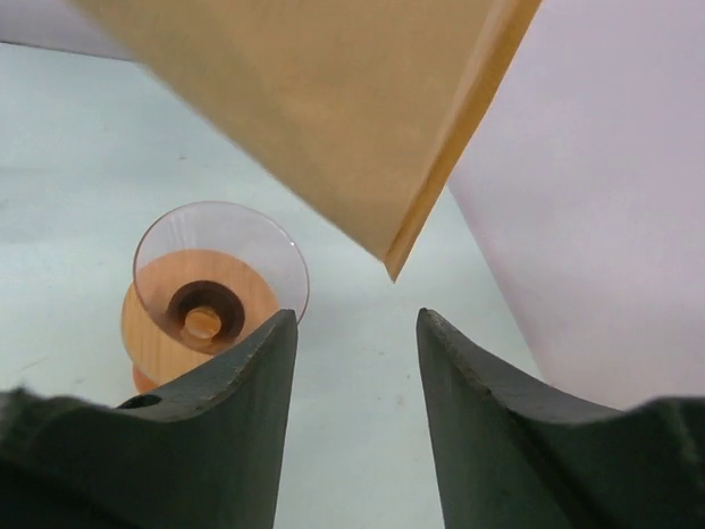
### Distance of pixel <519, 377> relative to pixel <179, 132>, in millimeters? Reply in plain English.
About 613 mm apart.

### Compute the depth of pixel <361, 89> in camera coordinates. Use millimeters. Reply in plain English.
About 130 mm from the camera.

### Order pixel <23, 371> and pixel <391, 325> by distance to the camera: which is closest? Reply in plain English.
Pixel <23, 371>, it seems.

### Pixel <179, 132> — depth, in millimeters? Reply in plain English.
Estimated at 602 mm.

